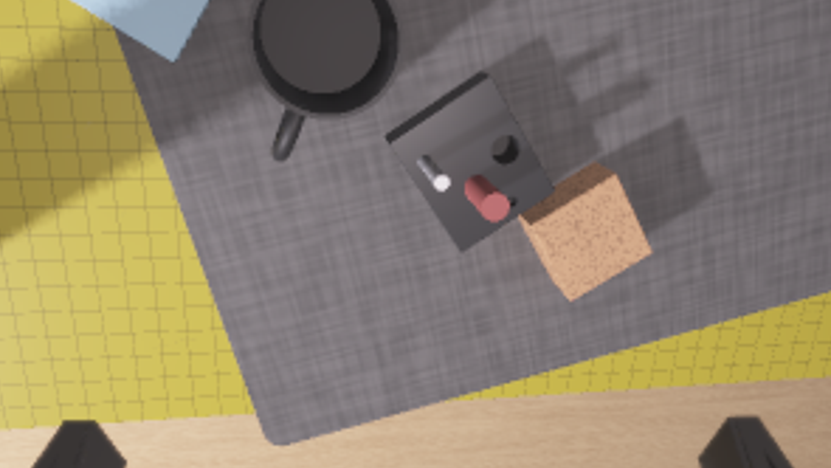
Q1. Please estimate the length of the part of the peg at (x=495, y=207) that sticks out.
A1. about 1.9 inches

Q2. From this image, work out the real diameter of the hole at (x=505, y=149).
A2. about 0.8 inches

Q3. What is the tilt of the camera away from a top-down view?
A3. about 21 degrees

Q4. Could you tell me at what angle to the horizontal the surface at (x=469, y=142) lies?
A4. about 0 degrees

